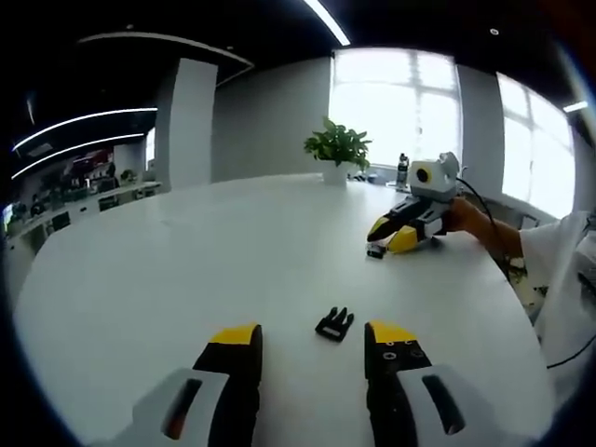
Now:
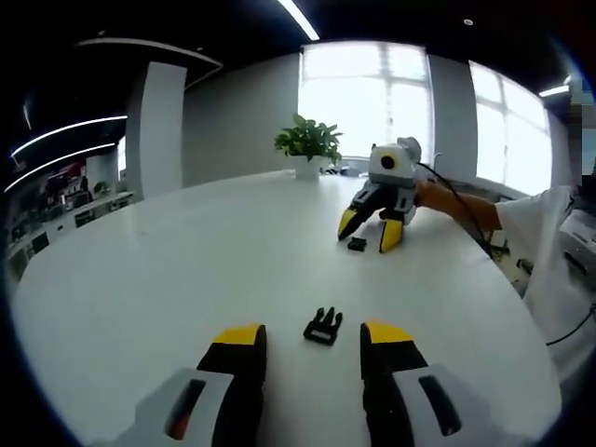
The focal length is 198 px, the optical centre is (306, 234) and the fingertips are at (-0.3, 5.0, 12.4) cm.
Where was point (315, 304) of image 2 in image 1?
[330, 303]
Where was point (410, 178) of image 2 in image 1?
[443, 192]
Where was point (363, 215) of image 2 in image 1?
[396, 224]
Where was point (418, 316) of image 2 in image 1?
[429, 323]
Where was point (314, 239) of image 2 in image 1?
[337, 243]
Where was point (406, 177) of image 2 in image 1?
[439, 191]
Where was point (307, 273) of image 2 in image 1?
[327, 274]
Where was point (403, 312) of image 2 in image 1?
[415, 318]
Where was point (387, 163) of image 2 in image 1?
[422, 176]
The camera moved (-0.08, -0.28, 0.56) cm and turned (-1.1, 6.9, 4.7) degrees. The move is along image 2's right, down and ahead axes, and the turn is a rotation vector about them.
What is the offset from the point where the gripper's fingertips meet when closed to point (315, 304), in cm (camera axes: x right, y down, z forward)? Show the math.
In image 1: (330, 303)
Lens distortion: small
Without the rotation = (330, 303) rotated by (1.1, -6.9, -4.7) degrees = (311, 297)
Shift in y = 297 - 304 = -7 px, too small to triangulate
Depth ≈ 15.0 cm
Right of the camera ≈ 0.7 cm
Down from the camera ≈ 5.6 cm
Offset = (right, down, depth) - fingertips = (0.7, 5.6, 15.0) - (-0.3, 5.0, 12.4) = (1.0, 0.6, 2.6) cm
Between the fingers? no
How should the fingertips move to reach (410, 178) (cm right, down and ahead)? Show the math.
In image 1: (443, 192)
Lens distortion: too large to triangulate
Depth ≈ 23.6 cm
Right of the camera ≈ 14.1 cm
Down from the camera ≈ -7.6 cm
Offset = (right, down, depth) - fingertips = (14.1, -7.6, 23.6) - (-0.3, 5.0, 12.4) = (14.4, -12.6, 11.2) cm
Between the fingers? no
